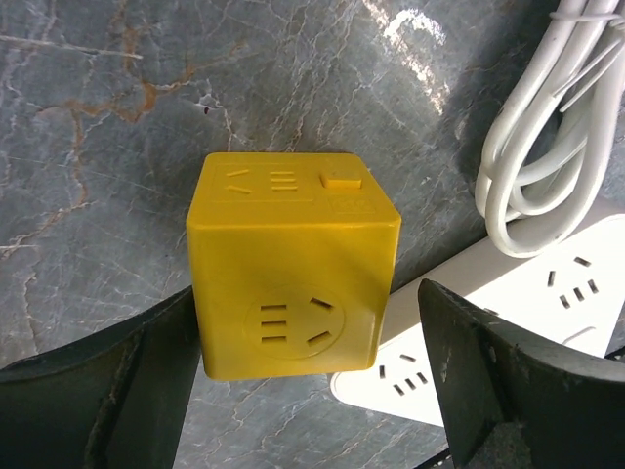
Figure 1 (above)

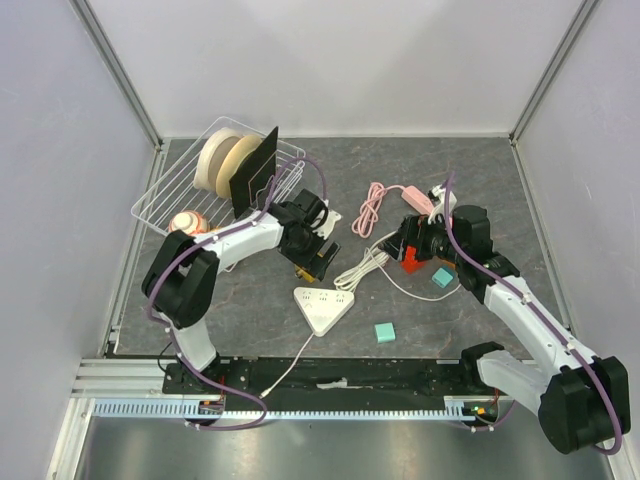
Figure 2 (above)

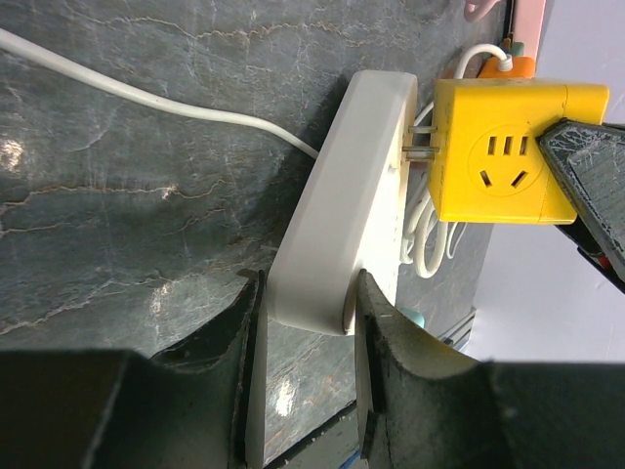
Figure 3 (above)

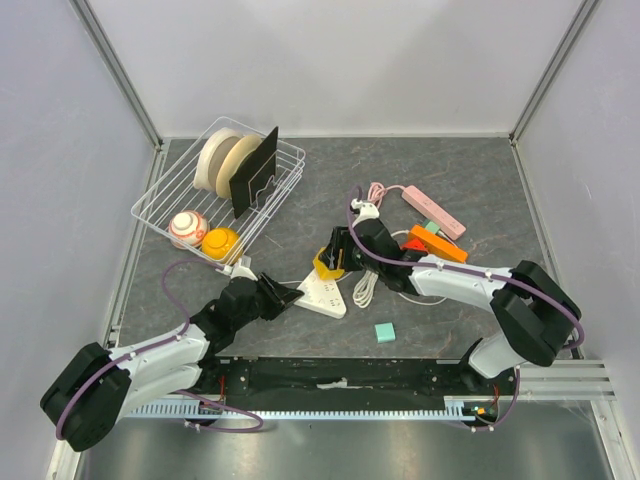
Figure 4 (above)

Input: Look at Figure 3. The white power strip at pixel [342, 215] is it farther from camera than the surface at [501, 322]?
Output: no
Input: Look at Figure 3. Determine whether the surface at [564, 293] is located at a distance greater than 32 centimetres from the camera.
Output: yes
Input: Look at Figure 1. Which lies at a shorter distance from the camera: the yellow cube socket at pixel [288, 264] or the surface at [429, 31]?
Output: the yellow cube socket at pixel [288, 264]
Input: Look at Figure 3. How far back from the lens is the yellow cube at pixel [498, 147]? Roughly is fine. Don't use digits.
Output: sixteen centimetres
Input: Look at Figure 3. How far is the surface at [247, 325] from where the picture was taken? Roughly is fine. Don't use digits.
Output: ten centimetres
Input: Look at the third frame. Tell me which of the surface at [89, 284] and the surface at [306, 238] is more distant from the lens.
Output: the surface at [306, 238]
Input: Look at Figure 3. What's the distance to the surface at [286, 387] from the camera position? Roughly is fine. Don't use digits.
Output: twenty-three centimetres
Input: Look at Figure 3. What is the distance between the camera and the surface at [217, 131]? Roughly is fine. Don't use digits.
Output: fourteen centimetres
